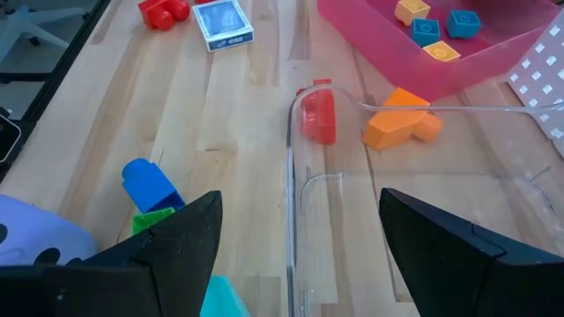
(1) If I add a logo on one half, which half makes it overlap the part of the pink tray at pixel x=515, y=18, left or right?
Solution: right
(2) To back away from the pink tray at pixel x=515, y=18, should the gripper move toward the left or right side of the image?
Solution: left
